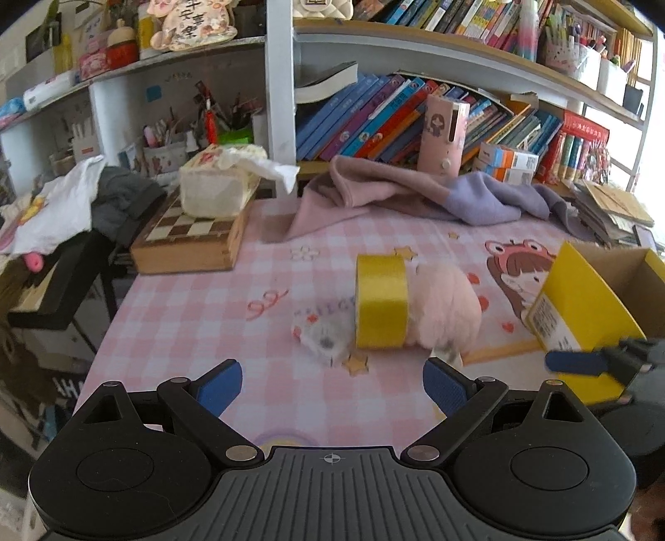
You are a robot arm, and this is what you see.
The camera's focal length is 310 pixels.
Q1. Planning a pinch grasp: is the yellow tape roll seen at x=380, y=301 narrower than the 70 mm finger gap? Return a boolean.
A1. True

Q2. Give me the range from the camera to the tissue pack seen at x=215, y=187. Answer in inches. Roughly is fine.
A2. 14

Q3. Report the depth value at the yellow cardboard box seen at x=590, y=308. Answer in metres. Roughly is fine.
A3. 0.23

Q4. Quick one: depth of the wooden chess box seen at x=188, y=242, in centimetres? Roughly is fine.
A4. 36

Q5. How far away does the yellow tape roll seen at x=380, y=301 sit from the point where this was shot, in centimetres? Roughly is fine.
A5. 26

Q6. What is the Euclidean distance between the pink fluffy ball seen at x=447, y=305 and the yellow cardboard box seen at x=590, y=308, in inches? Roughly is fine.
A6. 6

